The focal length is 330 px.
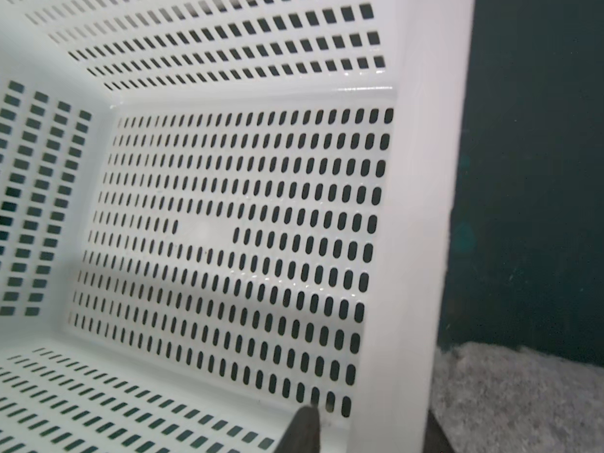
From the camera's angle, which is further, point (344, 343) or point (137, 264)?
point (137, 264)

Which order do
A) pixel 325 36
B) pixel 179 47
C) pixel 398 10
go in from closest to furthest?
pixel 398 10
pixel 325 36
pixel 179 47

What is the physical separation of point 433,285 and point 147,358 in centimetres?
22.3

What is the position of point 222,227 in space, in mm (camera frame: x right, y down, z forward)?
(-50, 1, 224)

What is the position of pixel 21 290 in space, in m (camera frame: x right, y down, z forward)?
(-0.197, 0.044, 0.261)

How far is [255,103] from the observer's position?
23.5 centimetres

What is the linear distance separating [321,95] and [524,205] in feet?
0.436

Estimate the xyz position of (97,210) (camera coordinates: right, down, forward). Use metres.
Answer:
(-0.158, -0.011, 0.283)

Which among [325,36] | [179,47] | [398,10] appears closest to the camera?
[398,10]

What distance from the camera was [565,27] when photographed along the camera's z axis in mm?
169

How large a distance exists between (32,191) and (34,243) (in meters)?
0.035

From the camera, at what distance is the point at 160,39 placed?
216 mm

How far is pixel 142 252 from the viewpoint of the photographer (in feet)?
0.828

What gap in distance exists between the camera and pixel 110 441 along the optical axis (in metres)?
0.163

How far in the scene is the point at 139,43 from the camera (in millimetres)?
224

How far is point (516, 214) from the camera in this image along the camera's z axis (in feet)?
0.519

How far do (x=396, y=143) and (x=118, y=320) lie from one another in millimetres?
245

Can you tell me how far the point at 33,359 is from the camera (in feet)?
0.777

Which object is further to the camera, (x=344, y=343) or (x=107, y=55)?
(x=107, y=55)

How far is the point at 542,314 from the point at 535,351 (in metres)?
0.017

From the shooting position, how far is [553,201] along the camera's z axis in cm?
15.1

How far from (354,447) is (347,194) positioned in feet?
0.464

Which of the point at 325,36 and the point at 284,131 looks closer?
the point at 325,36
